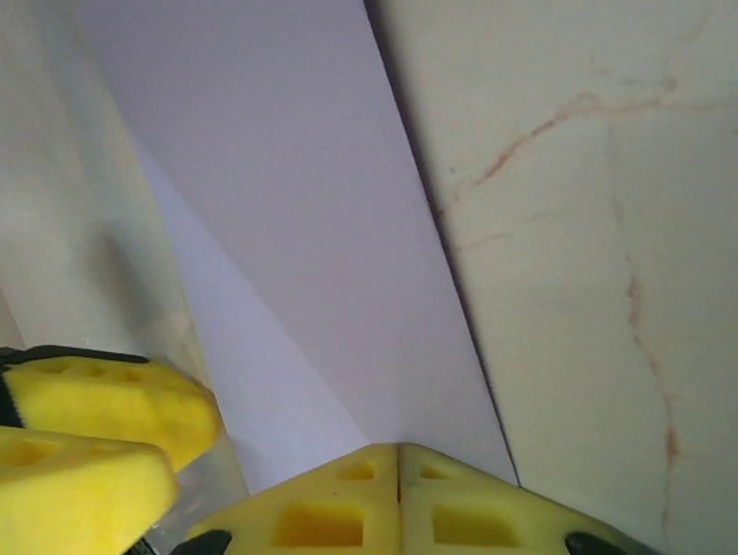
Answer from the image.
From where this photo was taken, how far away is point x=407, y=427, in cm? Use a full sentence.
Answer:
Measured from the camera, point x=407, y=427 is 8.9 cm away.
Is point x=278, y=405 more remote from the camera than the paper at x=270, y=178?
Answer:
yes
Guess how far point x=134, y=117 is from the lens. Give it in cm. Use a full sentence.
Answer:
From the lens, point x=134, y=117 is about 13.3 cm away.
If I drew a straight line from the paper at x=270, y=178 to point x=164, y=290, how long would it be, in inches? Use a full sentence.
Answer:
The paper at x=270, y=178 and point x=164, y=290 are 3.3 in apart.
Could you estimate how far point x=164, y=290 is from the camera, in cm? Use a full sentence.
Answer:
Point x=164, y=290 lies at roughly 16.3 cm from the camera.
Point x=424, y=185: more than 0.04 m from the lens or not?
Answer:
yes
